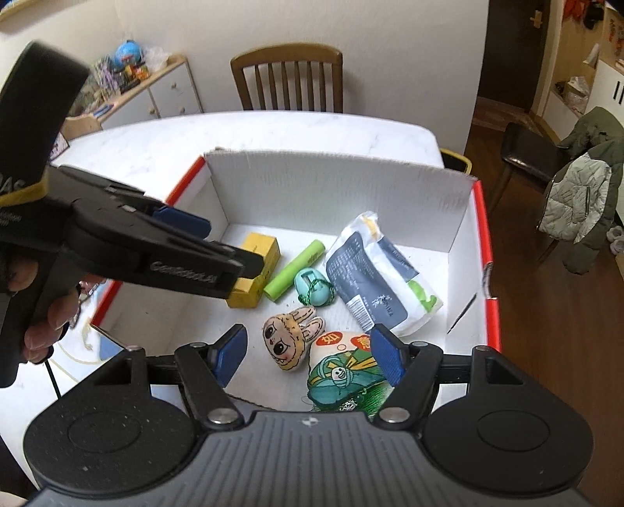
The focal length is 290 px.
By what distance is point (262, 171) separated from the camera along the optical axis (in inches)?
11.27

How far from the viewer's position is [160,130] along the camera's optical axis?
589 mm

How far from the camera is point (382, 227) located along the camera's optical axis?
304 mm

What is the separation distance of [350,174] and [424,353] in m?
0.208

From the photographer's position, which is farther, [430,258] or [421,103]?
[421,103]

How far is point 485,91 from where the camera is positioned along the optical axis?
1.985 meters

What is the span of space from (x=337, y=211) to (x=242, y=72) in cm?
100.0

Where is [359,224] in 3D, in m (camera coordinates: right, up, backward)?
(0.044, 0.032, -0.254)

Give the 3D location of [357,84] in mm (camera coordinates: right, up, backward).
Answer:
(198, 726, -1035)

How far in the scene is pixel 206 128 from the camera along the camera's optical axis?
545mm

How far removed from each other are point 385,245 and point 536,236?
4.879 feet

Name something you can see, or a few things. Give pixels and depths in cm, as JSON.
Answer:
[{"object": "beige big-eyed plush face charm", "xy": [291, 339], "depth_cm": 23.7}, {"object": "wooden slat-back chair", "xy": [286, 75], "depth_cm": 99.7}, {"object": "green tassel", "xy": [345, 370], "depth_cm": 20.0}]

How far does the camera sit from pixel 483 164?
5.201ft

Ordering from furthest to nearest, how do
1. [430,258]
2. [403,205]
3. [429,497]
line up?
[430,258] → [403,205] → [429,497]

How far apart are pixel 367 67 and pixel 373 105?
180mm

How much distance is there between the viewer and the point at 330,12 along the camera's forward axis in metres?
0.798

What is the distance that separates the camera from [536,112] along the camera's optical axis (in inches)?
73.35

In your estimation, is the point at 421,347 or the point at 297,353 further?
the point at 297,353
